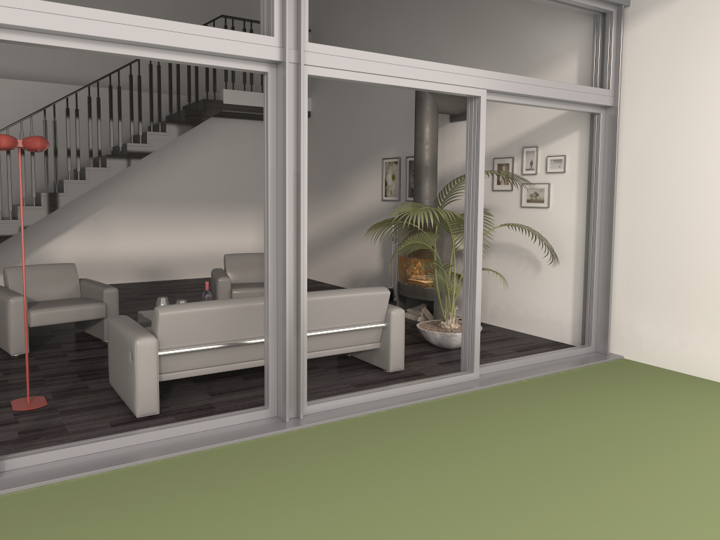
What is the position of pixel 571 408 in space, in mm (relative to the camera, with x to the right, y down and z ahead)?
(1432, 1105, 4223)

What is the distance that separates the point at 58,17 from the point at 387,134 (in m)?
5.73

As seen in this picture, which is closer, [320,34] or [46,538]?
[46,538]

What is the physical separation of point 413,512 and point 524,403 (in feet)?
5.69

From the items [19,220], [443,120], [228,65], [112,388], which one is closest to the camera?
[228,65]

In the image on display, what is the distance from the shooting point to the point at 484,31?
6850mm

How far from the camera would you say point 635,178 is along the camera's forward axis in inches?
212

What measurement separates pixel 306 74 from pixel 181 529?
8.45 ft

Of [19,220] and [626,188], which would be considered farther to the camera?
[19,220]

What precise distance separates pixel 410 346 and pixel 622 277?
6.58 feet

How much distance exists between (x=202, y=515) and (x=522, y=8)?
5645 millimetres

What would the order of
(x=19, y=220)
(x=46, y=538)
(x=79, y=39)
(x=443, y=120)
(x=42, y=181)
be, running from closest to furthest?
(x=46, y=538)
(x=79, y=39)
(x=443, y=120)
(x=19, y=220)
(x=42, y=181)

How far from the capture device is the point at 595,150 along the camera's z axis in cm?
555

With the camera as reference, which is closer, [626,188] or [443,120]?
[626,188]

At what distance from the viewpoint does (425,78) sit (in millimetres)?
4301

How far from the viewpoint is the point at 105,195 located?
31.4 ft

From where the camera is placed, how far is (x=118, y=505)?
9.38 ft

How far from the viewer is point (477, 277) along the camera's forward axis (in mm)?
4722

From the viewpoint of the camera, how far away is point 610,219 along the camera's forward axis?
217 inches

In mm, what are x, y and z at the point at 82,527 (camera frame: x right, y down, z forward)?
(-1189, 1208, 2671)

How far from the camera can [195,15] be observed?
11.1 metres

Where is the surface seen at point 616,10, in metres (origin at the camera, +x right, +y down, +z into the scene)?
(2.20, -2.02, 5.36)

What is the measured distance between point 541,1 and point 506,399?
3181mm
